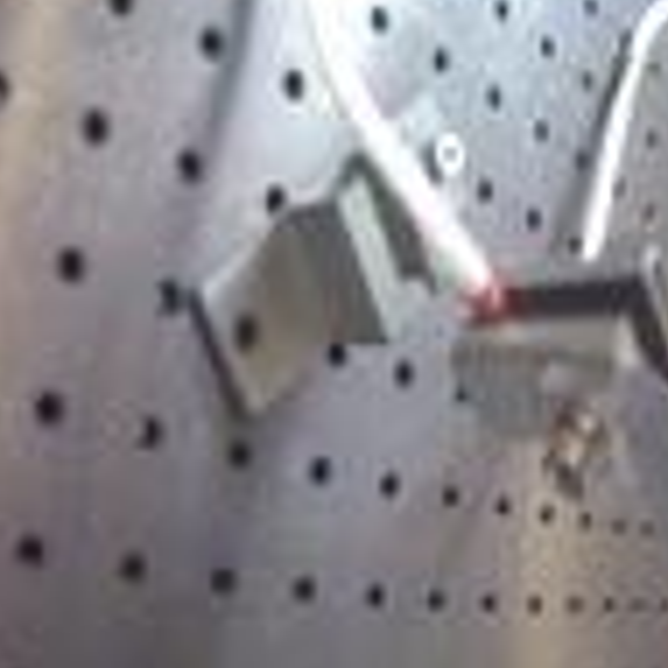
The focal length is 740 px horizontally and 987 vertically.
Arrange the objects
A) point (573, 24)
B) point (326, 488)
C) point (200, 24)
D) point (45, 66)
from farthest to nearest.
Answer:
point (573, 24) > point (326, 488) > point (200, 24) > point (45, 66)

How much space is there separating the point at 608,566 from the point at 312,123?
0.18 m

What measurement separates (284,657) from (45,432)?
0.08 meters

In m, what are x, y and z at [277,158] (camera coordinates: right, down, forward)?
(-0.014, -0.034, 0.186)

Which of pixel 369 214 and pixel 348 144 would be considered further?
pixel 348 144

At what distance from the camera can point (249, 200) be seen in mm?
181

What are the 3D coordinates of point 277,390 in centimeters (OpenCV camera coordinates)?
(-1.4, 1.0, 18.2)

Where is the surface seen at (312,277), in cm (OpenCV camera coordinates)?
(-0.5, -1.1, 18.5)

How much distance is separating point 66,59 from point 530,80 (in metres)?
0.16

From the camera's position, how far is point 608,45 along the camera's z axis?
0.27 m

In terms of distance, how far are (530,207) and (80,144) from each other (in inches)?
5.91

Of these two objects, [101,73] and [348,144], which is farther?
[348,144]

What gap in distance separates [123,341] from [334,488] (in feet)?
0.21

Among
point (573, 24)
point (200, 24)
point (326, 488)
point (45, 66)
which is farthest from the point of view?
point (573, 24)

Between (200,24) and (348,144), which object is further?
(348,144)

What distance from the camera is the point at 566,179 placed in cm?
25.4

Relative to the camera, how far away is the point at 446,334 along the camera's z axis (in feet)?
0.72

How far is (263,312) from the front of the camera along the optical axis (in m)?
0.18

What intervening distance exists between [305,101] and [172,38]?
0.04m

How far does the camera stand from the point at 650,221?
28.8 centimetres

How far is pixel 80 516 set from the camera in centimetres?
15.7

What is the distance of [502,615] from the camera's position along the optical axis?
9.32 inches

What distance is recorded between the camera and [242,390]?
17.6 cm
